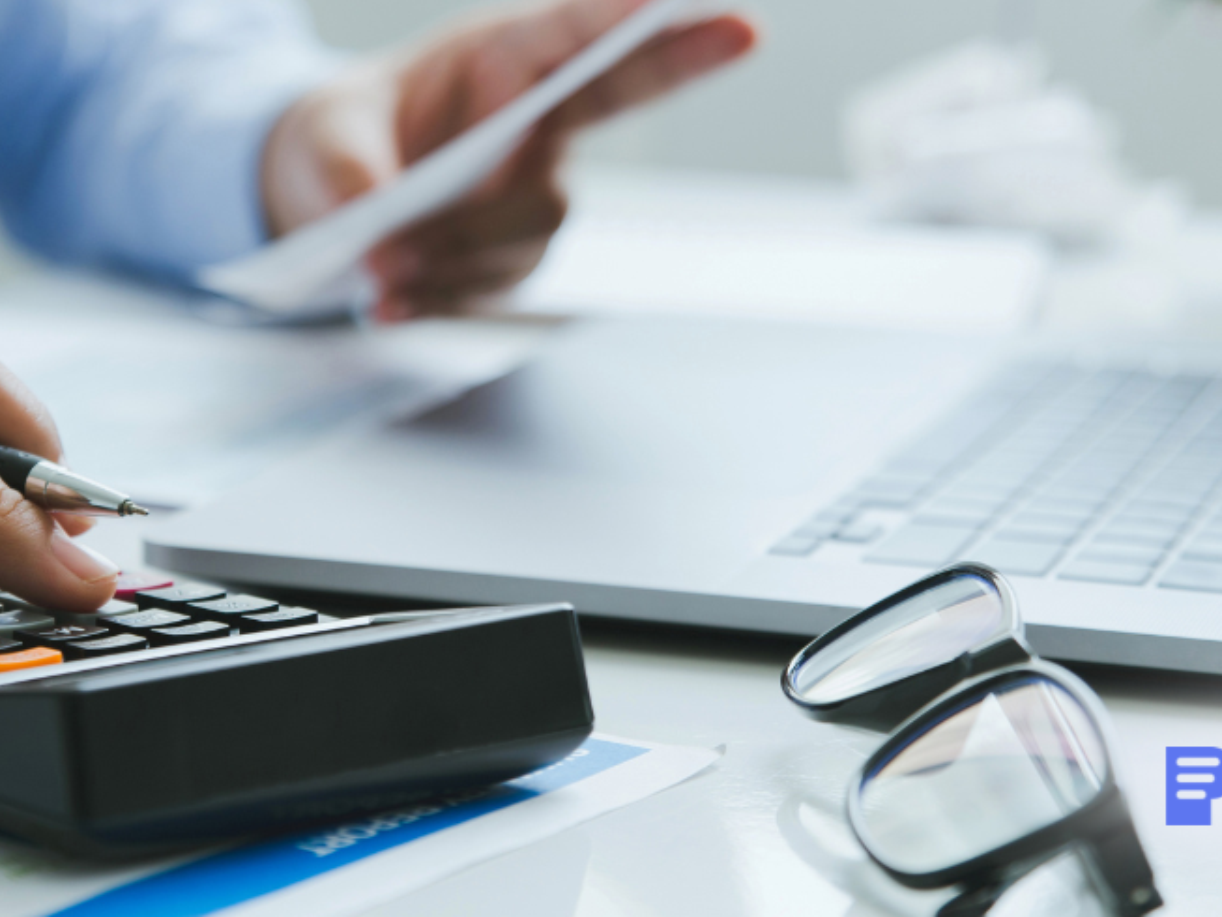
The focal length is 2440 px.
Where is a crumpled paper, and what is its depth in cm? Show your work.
Pixel: (990, 146)
Endpoints: (844, 113), (1151, 191)
Size in the image = sqrt((1151 - 844)^2 + (191 - 113)^2) = 317 px
Physical size ≈ 14.4 cm
Depth = focal length * physical size / size in the image = 2440 * 14.4 / 317 = 110.8 cm
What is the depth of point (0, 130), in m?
1.061
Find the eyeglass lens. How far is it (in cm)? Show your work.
Pixel: (983, 777)
Endpoints: (863, 839), (1091, 721)
Size in the image = sqrt((1091 - 863)^2 + (839 - 721)^2) = 257 px
Physical size ≈ 5.3 cm
Depth = focal length * physical size / size in the image = 2440 * 5.3 / 257 = 50.3 cm
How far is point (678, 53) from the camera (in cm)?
81.5
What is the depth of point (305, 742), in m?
0.506
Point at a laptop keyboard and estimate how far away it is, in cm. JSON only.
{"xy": [1131, 481], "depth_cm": 65.9}
